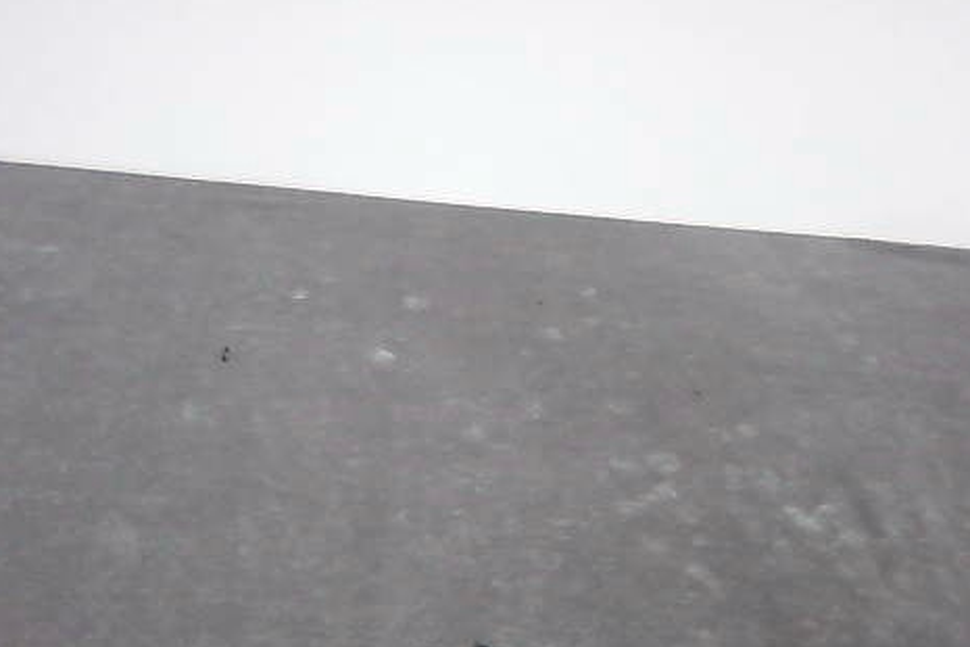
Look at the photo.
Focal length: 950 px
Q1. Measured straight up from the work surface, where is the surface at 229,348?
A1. About 0.0 cm

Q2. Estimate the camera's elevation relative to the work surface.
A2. About 21.1 cm

